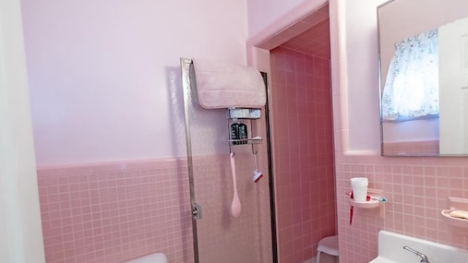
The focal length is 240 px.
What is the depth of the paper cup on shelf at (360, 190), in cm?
98.9
